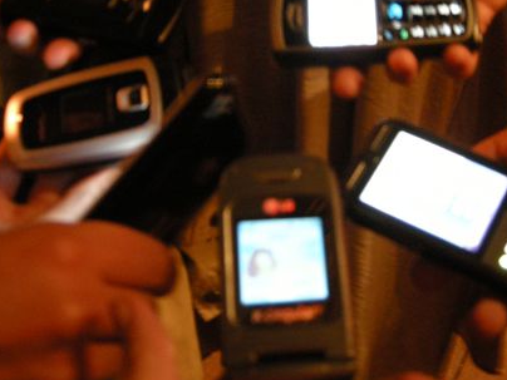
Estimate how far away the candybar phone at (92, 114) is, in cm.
49.9
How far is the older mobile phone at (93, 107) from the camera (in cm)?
49.9
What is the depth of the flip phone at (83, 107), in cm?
49.9
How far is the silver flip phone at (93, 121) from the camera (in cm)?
49.9
